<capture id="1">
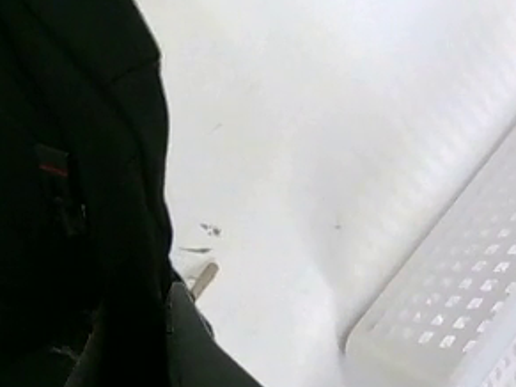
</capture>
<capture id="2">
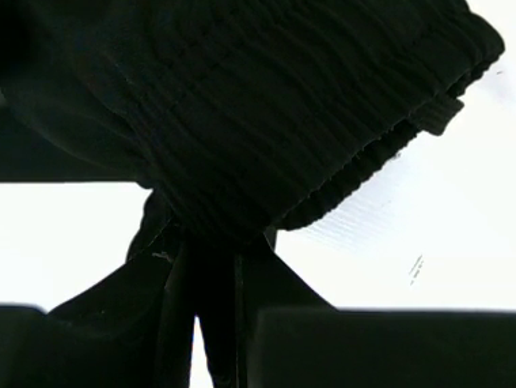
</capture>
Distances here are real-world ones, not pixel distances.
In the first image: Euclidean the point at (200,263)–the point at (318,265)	2.7 inches.
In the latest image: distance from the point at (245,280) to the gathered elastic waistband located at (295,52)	2.1 inches.
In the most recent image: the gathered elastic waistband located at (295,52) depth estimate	4.5 inches.
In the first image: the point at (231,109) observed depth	12.4 inches.
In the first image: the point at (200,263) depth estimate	12.5 inches.
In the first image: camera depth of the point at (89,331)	4.3 inches.
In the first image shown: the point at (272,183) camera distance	13.1 inches.
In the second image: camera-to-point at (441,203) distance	13.3 inches.
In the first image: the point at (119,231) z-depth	5.5 inches.
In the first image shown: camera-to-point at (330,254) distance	14.1 inches.
